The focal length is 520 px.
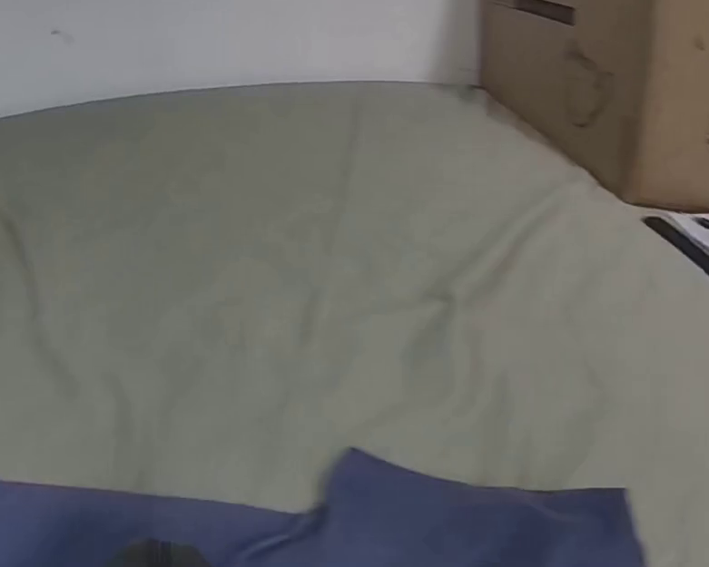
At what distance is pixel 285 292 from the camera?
0.417 metres

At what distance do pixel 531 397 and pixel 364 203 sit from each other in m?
0.291

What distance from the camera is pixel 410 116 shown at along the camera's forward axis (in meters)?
0.865

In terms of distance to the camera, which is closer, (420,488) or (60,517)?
(60,517)

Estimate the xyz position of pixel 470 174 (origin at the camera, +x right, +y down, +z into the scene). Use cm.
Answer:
(15.4, -13.6, 66.1)

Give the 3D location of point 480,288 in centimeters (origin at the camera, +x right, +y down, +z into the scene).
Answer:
(10.9, 0.3, 44.6)

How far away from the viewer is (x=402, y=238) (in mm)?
507

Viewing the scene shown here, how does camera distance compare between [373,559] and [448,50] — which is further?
[448,50]

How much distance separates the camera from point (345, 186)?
601 mm

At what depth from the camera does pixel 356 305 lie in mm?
410

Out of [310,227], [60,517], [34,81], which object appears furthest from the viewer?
[34,81]

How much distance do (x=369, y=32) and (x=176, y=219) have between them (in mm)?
771

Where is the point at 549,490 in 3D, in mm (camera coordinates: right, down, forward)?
(121, 112, 281)

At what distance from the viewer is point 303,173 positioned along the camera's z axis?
625 millimetres

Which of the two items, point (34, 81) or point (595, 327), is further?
point (34, 81)

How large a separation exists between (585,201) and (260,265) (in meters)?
0.433

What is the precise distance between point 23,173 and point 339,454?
25.20 inches

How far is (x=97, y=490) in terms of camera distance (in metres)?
0.241

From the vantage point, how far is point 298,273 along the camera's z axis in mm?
442

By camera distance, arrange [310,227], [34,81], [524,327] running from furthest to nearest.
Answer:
[34,81] > [310,227] > [524,327]

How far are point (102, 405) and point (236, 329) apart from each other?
0.115 meters

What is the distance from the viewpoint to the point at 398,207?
1.854ft

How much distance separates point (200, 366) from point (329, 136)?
50.4 cm
